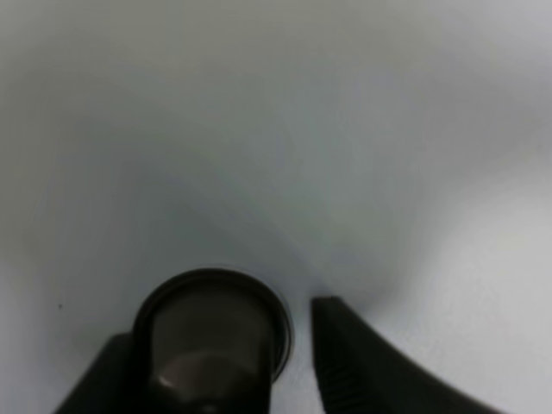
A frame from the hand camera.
Question: Work out how far the surface at (217, 181) is from the camera's viewpoint. Report lengths in mm.
Answer: 132

Question: Work out how far the surface at (250, 156) is from the camera's viewpoint. Report lengths in mm.
Answer: 131

Question: Work out how far the surface at (15, 156) is from the camera's viewpoint. Report lengths in mm.
Answer: 130

Question: Work out how far the surface at (24, 291) is from the camera's viewpoint. Report lengths in mm.
Answer: 137

